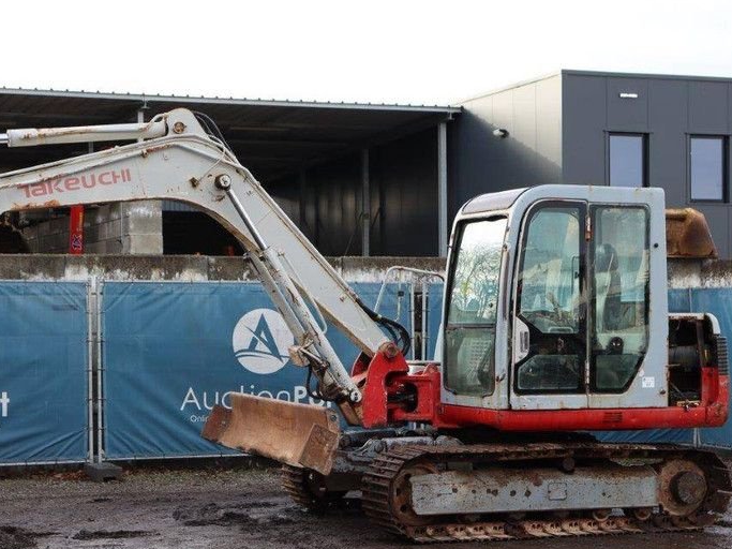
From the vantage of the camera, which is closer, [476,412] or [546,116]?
[476,412]

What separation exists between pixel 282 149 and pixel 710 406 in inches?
932

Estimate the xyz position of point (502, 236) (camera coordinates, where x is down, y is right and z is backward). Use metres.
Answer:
(-0.32, 1.13, -10.56)

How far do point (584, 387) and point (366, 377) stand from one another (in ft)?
6.14

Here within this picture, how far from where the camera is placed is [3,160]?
1357 inches

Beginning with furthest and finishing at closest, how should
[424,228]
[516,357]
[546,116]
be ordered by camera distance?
[424,228] > [546,116] > [516,357]

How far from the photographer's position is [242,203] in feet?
35.6

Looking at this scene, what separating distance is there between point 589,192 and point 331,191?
27397mm

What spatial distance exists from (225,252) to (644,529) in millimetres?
27436

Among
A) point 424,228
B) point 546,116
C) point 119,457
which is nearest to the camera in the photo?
point 119,457

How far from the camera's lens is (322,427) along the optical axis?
10067 mm

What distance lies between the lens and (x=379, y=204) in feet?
114

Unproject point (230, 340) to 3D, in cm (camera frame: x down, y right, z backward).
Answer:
(79, -161, -1491)

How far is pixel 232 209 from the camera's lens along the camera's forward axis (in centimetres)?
1079

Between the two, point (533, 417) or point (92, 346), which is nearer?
point (533, 417)

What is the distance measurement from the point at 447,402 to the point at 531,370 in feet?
3.03

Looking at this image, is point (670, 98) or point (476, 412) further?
point (670, 98)

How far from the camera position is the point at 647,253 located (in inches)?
428

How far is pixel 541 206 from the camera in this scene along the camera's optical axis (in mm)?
10513

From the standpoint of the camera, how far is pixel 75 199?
10186mm

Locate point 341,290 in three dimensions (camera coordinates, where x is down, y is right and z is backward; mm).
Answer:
(137, -218, -11082)

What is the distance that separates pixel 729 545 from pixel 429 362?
2.95m

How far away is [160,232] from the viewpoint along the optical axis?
73.8ft
